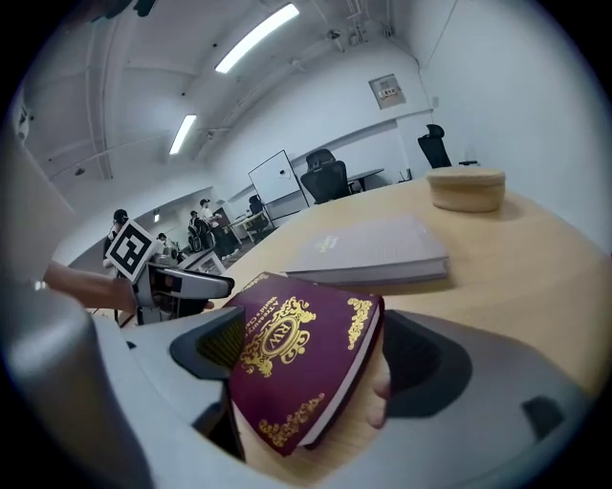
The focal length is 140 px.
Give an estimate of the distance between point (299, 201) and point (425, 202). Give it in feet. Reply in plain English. Taking depth into account, point (299, 201) and point (425, 202) are 9.9 ft apart.
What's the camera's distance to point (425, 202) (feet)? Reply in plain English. As far as I can tell, point (425, 202) is 1.2 ft from the camera.
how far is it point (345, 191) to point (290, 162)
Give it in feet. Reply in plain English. The direct distance between point (345, 191) and point (290, 162) works out to 6.4 ft.
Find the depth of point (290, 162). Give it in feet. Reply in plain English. The depth at point (290, 162) is 9.4 ft.
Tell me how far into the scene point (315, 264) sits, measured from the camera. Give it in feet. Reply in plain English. Along the camera's viewing axis, point (315, 264) is 0.8 ft out.
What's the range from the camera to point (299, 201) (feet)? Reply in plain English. From the lens, point (299, 201) is about 10.6 ft away.
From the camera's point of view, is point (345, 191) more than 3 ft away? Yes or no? yes
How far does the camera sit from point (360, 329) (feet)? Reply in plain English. The image puts point (360, 329) at a depth of 0.4 ft.
